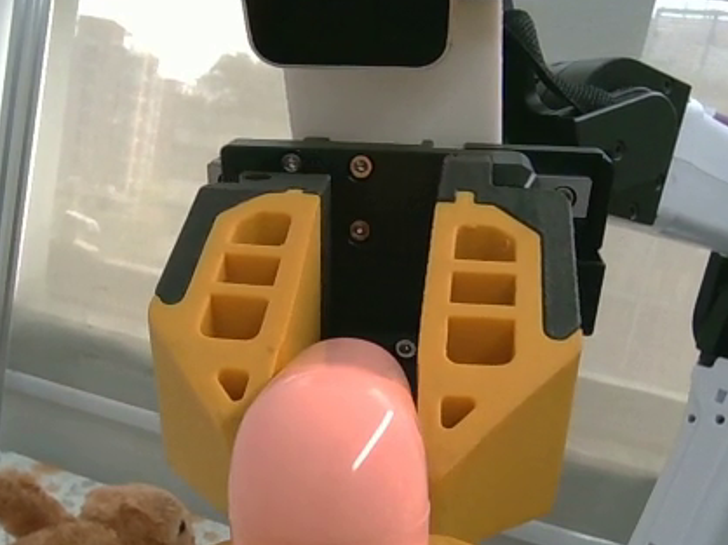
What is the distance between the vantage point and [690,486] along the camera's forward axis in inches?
16.65

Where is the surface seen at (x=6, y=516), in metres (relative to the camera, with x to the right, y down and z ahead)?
(-0.287, 0.195, 0.518)

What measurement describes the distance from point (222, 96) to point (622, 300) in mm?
534

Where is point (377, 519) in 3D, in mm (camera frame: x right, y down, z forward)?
(1, 23, 62)

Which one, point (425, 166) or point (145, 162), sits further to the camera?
point (145, 162)

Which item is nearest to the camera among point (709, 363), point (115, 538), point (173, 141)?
point (709, 363)

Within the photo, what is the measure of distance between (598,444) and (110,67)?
759 mm

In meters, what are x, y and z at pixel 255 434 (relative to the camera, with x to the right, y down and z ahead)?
(-0.011, 0.016, 0.066)

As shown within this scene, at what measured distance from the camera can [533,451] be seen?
4.13 inches

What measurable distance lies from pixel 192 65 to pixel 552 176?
775 mm

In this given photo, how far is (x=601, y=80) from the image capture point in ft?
0.861

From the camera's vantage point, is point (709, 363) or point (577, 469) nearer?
point (709, 363)

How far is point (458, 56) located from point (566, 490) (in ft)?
2.467

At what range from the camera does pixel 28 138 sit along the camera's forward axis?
0.863 metres

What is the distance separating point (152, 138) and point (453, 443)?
85.2 centimetres

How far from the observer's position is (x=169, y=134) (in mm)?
870

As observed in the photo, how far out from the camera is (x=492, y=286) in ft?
0.394

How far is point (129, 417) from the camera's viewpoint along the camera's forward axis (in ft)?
2.993

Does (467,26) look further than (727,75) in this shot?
No

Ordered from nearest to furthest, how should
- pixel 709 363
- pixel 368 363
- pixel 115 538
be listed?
pixel 368 363 → pixel 709 363 → pixel 115 538

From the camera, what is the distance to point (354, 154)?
155 mm

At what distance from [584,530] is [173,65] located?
0.754m

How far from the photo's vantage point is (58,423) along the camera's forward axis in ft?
3.064
